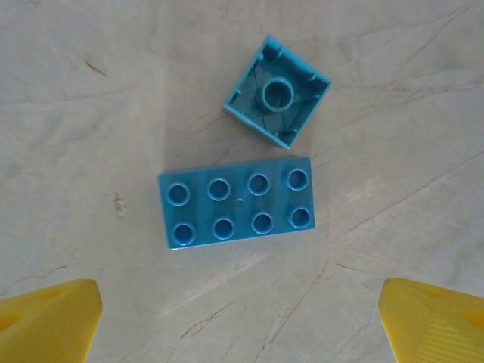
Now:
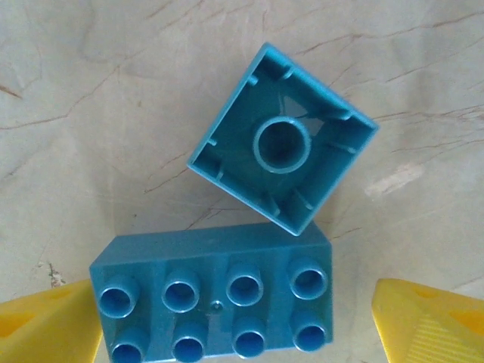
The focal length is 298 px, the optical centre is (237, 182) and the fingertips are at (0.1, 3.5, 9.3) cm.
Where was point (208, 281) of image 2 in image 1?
[234, 184]
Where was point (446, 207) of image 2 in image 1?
[381, 147]
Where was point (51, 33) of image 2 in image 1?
[129, 35]
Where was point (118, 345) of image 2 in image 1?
[178, 226]
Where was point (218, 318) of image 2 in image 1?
[241, 211]
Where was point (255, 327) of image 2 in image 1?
[265, 211]
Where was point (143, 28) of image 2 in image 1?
[186, 33]
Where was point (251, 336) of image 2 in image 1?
[263, 218]
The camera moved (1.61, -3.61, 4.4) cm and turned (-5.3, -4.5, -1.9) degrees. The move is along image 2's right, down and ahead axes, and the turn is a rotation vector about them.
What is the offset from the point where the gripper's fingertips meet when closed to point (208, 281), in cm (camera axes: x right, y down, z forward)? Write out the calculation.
In image 1: (234, 184)
Lens distortion: small
Corrected for the turn = (234, 184) rotated by (5.3, 4.5, 1.9) degrees = (258, 157)
Shift in y = 157 - 281 = -124 px
Pixels from centre = 157 - 182 = -25 px
Depth = (focal length × move down - pixels from centre × move ahead) / shift = (298 × (-3.61) - (-25) × 4.4) / (-124) = (-1075.78 - (-110)) / (-124) = -965.78 / (-124) = 7.8 cm
Right of the camera = (x - centre x) × depth / focal length = (208 - 237) × 7.8 / 298 = -0.8 cm
Down from the camera = (y - centre y) × depth / focal length = (281 - 182) × 7.8 / 298 = 2.6 cm
Offset = (right, down, depth) - fingertips = (-0.8, 2.6, 7.8) - (0.1, 3.5, 9.3) = (-0.9, -0.9, -1.5) cm
Between the fingers? maybe
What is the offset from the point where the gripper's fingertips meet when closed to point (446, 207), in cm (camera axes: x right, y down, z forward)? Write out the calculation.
In image 1: (381, 147)
Lens distortion: small
Corrected for the turn = (381, 147) rotated by (5.3, 4.5, 1.9) degrees = (415, 122)
Shift in y = 122 - 207 = -85 px
Pixels from centre = 122 - 182 = -60 px
Depth = (focal length × move down - pixels from centre × move ahead) / shift = (298 × (-3.61) - (-60) × 4.4) / (-85) = (-1075.78 - (-264)) / (-85) = -811.78 / (-85) = 9.6 cm
Right of the camera = (x - centre x) × depth / focal length = (446 - 237) × 9.6 / 298 = 6.7 cm
Down from the camera = (y - centre y) × depth / focal length = (207 - 182) × 9.6 / 298 = 0.8 cm
Offset = (right, down, depth) - fingertips = (6.7, 0.8, 9.6) - (0.1, 3.5, 9.3) = (6.6, -2.7, 0.3) cm
Between the fingers? no
